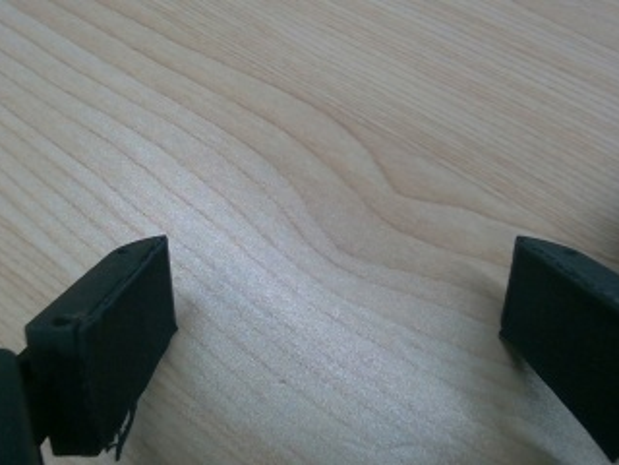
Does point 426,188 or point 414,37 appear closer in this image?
point 426,188

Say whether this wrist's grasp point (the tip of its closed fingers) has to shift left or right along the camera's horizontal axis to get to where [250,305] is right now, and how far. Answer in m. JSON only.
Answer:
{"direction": "left", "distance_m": 0.022}

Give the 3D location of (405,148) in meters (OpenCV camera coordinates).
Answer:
(0.029, -0.026, 0.129)

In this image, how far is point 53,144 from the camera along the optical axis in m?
0.129

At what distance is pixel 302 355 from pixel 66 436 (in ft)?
0.167

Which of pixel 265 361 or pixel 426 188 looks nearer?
pixel 265 361

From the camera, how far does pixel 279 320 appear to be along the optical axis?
0.339 feet

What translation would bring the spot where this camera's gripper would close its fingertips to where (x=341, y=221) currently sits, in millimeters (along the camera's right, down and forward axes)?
(2, -9, 4)

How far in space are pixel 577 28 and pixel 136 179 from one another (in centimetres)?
16.5

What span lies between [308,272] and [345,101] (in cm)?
6.1

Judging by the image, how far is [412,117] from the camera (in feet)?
0.442

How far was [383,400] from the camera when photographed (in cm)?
9.5

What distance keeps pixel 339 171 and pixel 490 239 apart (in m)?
0.046

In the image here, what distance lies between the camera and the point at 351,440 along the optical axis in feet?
0.298

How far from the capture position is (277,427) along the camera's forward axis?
0.302 ft

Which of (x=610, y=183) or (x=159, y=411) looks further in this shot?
(x=610, y=183)

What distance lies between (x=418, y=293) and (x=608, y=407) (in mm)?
47

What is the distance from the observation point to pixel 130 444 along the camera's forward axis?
0.090 metres

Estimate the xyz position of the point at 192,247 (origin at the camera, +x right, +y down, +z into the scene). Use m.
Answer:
(-0.032, 0.004, 0.113)

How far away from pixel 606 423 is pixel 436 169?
0.077 metres

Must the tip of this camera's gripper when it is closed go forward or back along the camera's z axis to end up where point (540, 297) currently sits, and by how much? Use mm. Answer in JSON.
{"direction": "back", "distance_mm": 34}

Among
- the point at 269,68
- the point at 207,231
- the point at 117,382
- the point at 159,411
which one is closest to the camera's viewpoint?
the point at 117,382

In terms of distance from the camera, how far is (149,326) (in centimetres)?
7.8

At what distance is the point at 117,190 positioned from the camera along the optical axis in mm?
121

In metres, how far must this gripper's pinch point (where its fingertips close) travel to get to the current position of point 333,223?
0.010

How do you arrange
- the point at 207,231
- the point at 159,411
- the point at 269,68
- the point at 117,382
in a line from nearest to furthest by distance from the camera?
the point at 117,382 < the point at 159,411 < the point at 207,231 < the point at 269,68

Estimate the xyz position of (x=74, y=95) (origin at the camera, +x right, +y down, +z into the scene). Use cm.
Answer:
(-7.9, -4.6, 13.9)
